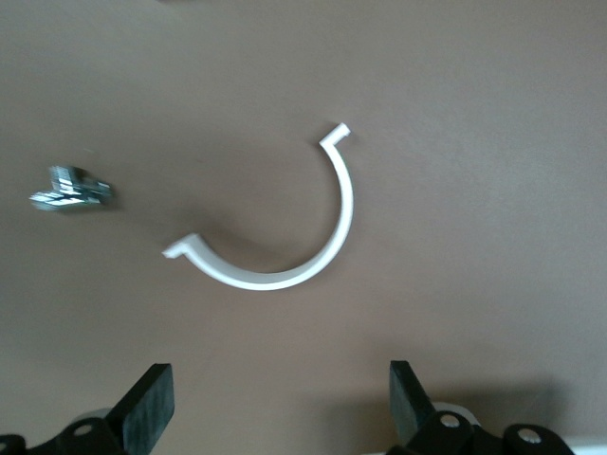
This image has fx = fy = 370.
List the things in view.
A white curved strip, a small shiny metallic object, two black gripper fingers and a plain greyish-brown surface.
Distance between the white curved strip at (320,260) and the spot at pixel (269,369) please
(in cm) Round it.
13 cm.
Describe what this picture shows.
A white curved piece with bent ends and a small shiny metallic piece lie on a plain greyish-brown surface, with two black gripper fingers at the bottom edge.
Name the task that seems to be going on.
Possibly picking up small objects.
